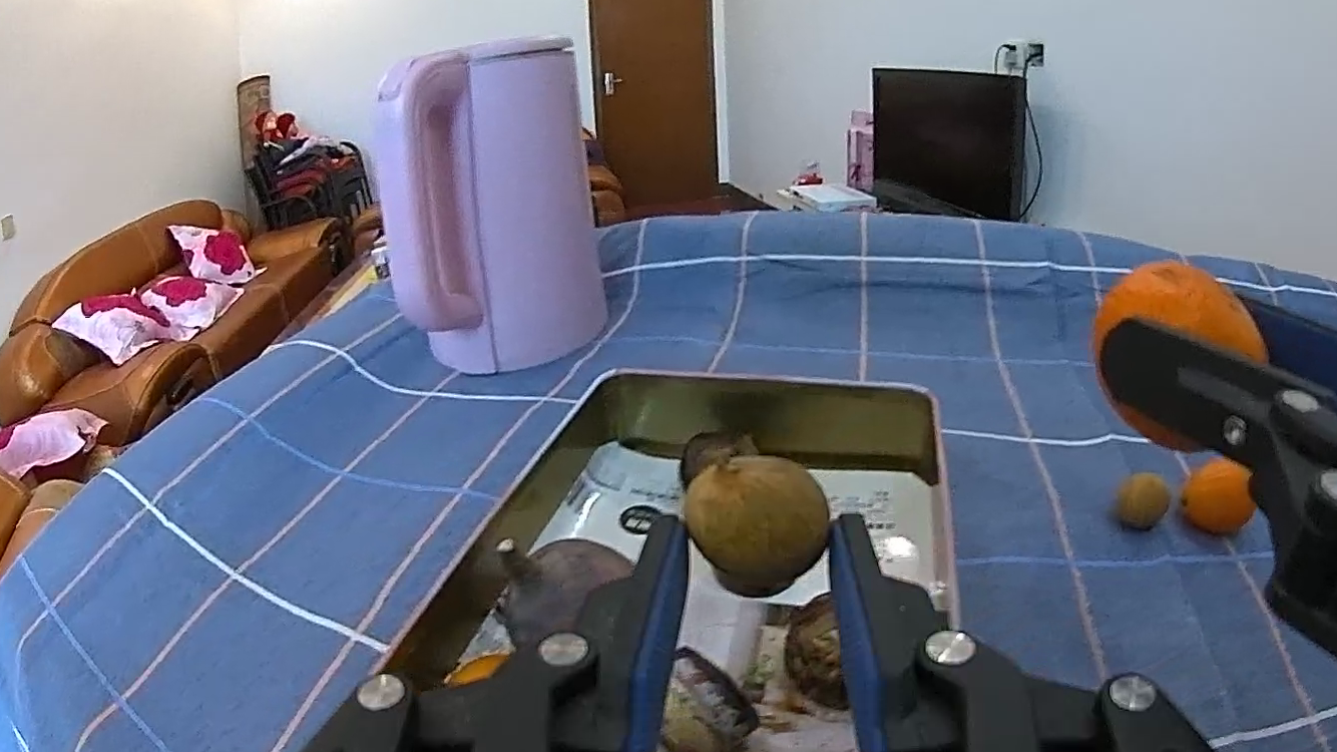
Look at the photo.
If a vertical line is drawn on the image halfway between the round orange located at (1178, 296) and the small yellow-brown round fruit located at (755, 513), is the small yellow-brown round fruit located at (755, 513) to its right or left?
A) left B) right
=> A)
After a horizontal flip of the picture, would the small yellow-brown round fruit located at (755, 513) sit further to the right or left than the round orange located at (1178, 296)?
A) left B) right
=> B)
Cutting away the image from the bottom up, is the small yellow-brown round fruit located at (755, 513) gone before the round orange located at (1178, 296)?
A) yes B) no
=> A)
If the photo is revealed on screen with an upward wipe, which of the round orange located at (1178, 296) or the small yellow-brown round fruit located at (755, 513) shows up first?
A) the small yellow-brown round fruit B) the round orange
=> A)
